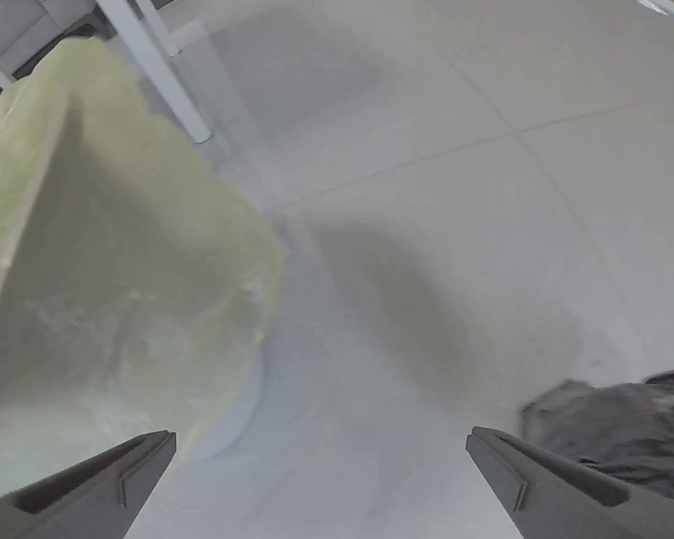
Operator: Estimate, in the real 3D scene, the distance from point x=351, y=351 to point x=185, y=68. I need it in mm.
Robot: Roughly 662 mm.
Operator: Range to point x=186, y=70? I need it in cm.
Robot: Roughly 56.6 cm.
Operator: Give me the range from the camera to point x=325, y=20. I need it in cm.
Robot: Roughly 60.0 cm.
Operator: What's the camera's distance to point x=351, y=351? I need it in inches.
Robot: Roughly 11.7 in.
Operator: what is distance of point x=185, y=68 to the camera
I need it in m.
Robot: Roughly 0.569 m.
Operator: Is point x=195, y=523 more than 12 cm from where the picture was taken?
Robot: Yes.
